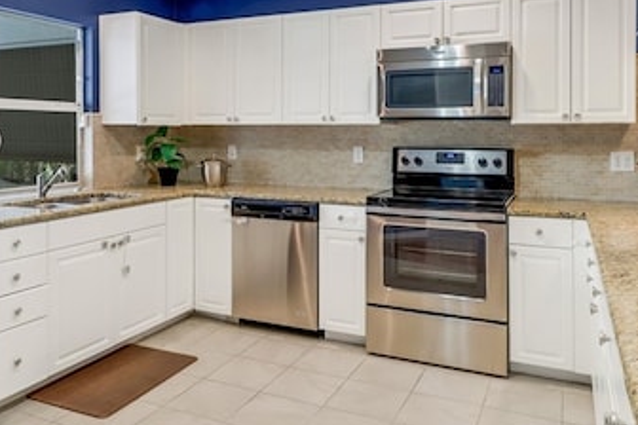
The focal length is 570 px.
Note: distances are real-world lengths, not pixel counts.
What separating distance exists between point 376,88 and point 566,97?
1090 mm

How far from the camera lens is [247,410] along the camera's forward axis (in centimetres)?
282

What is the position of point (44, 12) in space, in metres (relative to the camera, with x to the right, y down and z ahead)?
(-1.73, -1.26, 3.43)

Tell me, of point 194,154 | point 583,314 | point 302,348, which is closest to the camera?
point 583,314

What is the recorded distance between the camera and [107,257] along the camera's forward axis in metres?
3.22

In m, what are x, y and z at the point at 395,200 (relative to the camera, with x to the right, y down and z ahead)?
(0.44, -0.08, 3.39)

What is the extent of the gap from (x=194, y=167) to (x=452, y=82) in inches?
87.8

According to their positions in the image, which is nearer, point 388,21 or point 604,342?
point 604,342

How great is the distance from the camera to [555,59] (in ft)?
10.7

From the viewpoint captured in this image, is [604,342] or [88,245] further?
[88,245]

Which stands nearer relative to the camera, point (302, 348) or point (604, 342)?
point (604, 342)

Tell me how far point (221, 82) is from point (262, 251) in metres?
1.32

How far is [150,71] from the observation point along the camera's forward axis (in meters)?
3.91

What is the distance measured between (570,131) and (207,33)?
2567 millimetres

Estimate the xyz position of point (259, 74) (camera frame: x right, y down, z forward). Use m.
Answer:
(-0.43, -0.99, 4.01)

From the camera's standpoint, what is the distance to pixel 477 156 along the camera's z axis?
371 centimetres

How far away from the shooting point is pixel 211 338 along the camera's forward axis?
3728 millimetres

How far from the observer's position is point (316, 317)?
368cm

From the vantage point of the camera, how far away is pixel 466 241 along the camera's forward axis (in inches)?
126

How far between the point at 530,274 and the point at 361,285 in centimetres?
95

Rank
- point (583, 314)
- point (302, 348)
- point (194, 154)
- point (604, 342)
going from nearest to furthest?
point (604, 342) < point (583, 314) < point (302, 348) < point (194, 154)

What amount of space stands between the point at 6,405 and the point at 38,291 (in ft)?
1.85

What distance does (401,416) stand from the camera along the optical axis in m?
2.81
